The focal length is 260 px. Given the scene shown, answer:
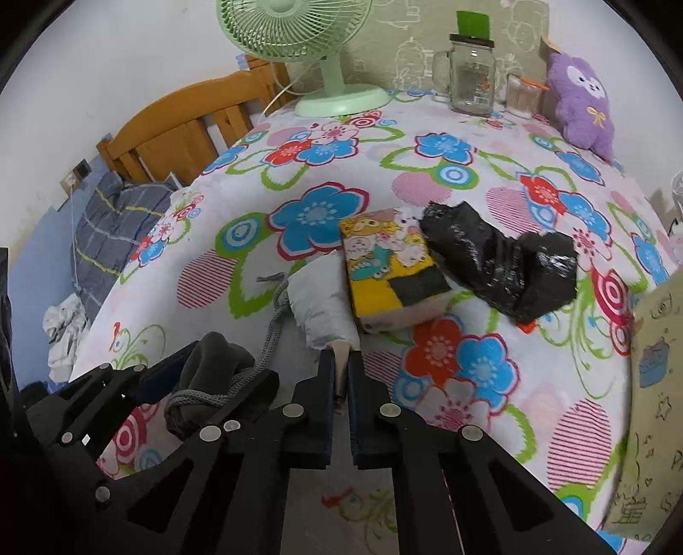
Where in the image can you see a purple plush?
(585, 107)

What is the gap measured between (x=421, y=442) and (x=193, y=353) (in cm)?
11.2

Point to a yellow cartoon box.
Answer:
(653, 384)

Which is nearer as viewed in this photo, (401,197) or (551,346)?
(551,346)

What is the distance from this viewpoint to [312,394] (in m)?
0.089

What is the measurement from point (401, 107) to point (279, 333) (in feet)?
1.317

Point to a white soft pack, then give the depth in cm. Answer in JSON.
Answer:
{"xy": [320, 303], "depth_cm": 13.2}

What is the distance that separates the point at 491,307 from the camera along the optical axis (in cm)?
14.0

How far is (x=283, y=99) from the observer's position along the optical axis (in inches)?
18.19

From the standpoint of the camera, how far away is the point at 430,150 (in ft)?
0.814

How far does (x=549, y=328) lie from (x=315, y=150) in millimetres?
293

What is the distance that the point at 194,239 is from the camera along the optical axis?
224mm

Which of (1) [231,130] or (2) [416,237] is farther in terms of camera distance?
(1) [231,130]

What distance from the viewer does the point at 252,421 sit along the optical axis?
0.335 ft

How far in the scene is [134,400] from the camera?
0.311 ft

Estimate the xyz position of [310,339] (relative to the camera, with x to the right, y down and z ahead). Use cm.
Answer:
(-1.4, 2.3, 12.7)

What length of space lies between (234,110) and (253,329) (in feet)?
2.065

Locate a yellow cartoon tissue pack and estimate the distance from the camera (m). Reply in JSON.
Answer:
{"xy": [384, 265], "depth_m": 0.139}

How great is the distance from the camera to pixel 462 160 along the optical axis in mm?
230

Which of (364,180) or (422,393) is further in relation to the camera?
(364,180)

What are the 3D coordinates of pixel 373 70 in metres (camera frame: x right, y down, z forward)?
(0.071, -0.458, 0.394)

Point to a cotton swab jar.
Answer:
(521, 98)

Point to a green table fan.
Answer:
(325, 47)
